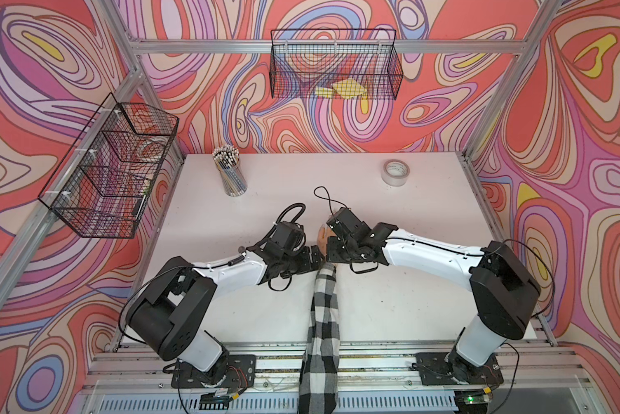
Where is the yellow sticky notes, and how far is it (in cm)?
(349, 88), 93.1 cm
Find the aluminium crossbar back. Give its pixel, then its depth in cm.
(136, 46), 89.5 cm
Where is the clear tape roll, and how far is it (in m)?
(395, 172), 1.162 m
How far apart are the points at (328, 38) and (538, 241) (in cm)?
87.1
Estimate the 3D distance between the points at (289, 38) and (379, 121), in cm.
45.9
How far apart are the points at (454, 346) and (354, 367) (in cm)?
25.3
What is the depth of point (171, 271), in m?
0.475
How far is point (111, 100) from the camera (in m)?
0.824
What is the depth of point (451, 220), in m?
1.031
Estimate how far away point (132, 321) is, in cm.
45.7
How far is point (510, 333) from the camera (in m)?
0.463
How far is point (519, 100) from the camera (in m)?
0.993
